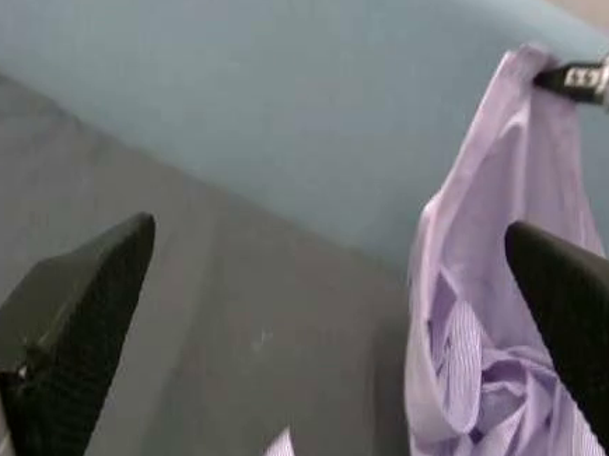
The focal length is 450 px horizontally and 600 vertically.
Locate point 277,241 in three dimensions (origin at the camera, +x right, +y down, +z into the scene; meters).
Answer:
(-0.041, 0.015, 0.694)

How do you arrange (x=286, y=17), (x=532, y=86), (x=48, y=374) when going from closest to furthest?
1. (x=48, y=374)
2. (x=532, y=86)
3. (x=286, y=17)

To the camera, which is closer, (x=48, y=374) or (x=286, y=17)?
(x=48, y=374)

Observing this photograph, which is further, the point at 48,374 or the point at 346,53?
the point at 346,53

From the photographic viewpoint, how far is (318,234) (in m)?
0.796

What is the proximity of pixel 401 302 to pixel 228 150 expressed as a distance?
0.334 meters

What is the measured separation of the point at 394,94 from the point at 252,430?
45.7 centimetres

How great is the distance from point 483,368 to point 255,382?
225mm

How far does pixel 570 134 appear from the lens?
0.433 m

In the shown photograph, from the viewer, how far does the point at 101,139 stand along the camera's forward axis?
680 mm

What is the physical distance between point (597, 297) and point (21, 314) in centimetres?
11.8

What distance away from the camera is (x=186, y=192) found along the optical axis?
68.1cm

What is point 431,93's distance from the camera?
70.3cm

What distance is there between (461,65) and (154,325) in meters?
0.519

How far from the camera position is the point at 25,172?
1.740 feet

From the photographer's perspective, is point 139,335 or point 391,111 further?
point 391,111

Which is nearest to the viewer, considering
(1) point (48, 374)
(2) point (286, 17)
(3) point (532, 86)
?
(1) point (48, 374)

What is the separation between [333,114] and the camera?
0.723 metres

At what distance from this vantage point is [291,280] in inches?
24.61

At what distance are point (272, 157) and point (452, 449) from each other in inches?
17.86

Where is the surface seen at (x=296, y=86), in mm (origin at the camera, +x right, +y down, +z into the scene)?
(-14, -166, 712)

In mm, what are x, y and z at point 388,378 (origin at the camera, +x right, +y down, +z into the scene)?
(101, 136, 550)

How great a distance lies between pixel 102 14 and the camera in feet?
2.264
